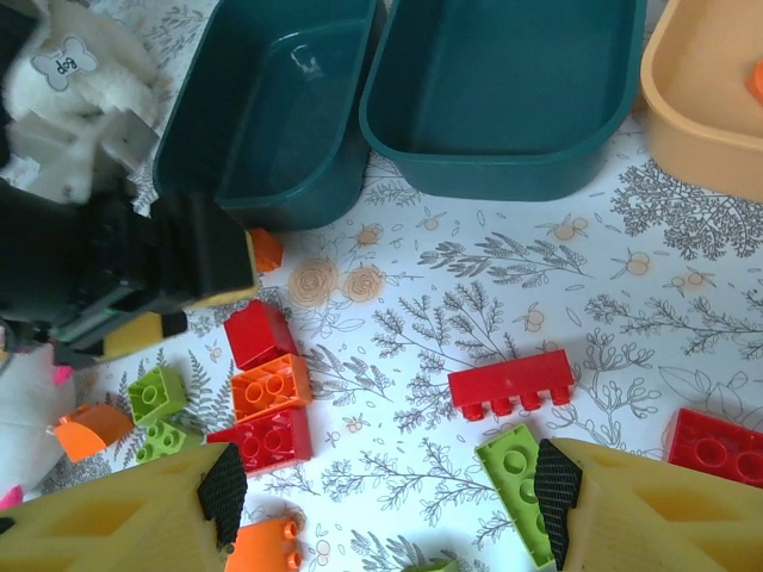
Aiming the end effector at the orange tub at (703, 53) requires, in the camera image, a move up.
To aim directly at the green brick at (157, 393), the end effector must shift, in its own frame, down.
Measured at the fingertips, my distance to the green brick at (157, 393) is 29.4 centimetres.
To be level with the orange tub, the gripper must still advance 27.2 centimetres.
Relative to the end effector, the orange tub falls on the right.
